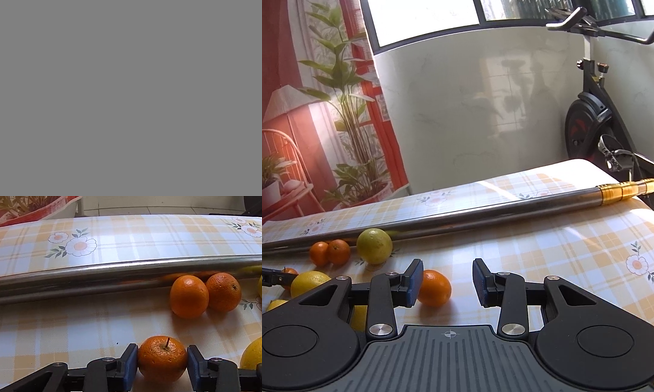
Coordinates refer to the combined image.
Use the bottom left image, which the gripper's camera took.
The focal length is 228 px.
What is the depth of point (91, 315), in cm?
19.6
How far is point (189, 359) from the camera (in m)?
0.131
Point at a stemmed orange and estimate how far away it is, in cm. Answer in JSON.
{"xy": [162, 357], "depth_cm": 13.5}
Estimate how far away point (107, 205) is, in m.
1.245
